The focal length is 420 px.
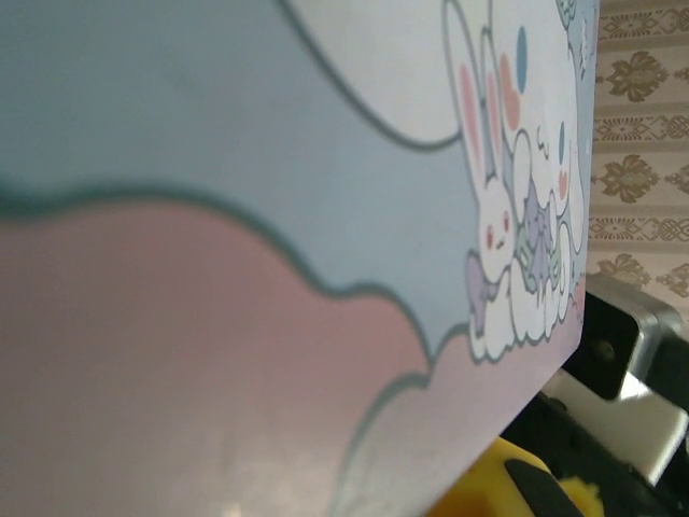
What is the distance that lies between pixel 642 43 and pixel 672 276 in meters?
0.33

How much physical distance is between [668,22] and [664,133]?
0.15m

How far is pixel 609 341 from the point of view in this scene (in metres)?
0.16

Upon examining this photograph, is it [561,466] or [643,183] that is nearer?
[561,466]

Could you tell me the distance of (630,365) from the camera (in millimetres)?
154

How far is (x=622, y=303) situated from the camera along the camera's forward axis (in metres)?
0.16

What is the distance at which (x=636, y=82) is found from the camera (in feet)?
1.91

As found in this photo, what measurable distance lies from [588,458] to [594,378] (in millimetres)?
33

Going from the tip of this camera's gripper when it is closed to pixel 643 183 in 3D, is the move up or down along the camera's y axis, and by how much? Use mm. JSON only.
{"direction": "up", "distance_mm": 141}

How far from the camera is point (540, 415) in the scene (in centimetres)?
19.0

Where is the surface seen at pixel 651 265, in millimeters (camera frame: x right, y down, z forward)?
(434, 9, 593)

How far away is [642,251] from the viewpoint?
595mm

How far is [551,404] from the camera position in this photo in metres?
0.19

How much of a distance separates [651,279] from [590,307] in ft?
1.79

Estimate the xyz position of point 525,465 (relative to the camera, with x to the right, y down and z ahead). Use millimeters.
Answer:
(27, 31, 62)

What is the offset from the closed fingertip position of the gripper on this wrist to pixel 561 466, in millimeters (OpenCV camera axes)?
(88, 53, 80)

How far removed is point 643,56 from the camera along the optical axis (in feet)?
1.89

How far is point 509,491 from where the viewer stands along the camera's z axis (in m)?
0.06

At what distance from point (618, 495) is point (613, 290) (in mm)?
77

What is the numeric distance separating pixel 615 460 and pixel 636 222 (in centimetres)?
54.0

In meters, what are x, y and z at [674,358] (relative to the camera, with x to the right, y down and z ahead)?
(0.118, 0.036, 0.151)
